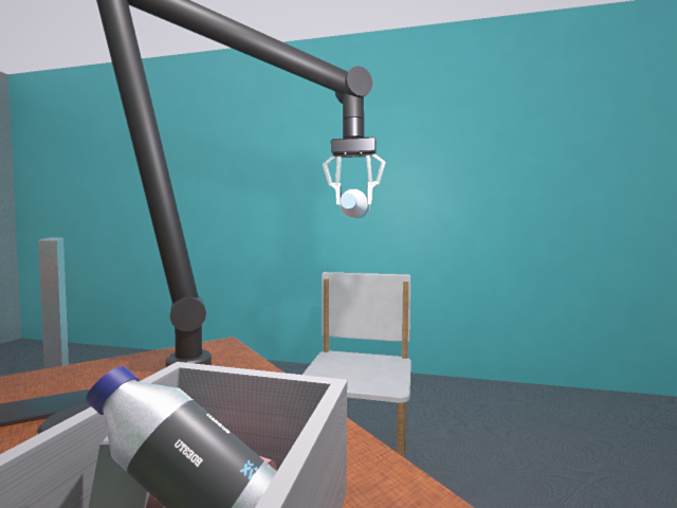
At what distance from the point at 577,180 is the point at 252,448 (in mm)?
2661

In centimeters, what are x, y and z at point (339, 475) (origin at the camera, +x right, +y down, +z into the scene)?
(0.0, 20.7, 33.0)

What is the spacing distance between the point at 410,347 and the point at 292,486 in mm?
2550

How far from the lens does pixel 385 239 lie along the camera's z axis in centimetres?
262.6

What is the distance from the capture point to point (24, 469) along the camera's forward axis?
23.9 cm

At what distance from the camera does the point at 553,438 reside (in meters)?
1.803

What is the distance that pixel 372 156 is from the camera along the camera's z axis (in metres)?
0.769

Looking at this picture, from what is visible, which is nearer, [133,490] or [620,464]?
[133,490]

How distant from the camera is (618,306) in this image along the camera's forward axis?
2322 millimetres

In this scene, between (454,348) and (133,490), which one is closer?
(133,490)

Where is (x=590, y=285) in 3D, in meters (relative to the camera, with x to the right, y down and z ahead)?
(1.678, 0.208, 2.349)

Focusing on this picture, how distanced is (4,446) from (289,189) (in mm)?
2438

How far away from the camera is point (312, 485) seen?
249 mm

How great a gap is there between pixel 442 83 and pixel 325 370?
6.916 feet

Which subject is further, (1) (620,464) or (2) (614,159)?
(2) (614,159)

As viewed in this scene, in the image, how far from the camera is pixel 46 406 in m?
0.525

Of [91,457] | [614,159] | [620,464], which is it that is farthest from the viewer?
[614,159]

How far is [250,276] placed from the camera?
288.1 cm

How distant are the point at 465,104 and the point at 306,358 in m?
2.221

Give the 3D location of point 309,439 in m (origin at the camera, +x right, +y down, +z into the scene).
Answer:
(-0.021, 0.134, 0.255)

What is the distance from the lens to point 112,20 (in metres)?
0.575

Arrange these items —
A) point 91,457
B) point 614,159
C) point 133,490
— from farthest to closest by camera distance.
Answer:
point 614,159 → point 91,457 → point 133,490

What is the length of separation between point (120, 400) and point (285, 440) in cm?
18.6
